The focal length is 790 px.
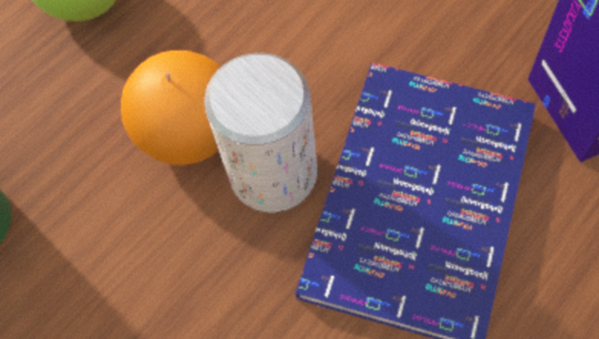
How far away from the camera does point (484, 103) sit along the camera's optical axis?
1.967ft

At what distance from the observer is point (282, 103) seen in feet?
1.606

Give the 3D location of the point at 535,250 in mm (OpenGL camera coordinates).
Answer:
(173, -60, -566)

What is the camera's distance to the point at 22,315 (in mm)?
572

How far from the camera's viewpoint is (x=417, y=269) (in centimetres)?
54.9

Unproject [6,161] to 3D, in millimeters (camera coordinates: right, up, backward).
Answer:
(-221, 6, -622)

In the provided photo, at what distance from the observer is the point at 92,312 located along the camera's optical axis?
0.569 meters

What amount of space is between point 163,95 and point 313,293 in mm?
171

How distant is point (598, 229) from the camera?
22.42 inches

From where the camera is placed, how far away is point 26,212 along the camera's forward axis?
60.4 centimetres

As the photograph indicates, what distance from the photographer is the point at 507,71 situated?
62.9cm

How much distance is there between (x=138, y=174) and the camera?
2.005 feet

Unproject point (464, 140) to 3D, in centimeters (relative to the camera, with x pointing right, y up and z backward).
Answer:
(12.6, 2.2, -58.7)
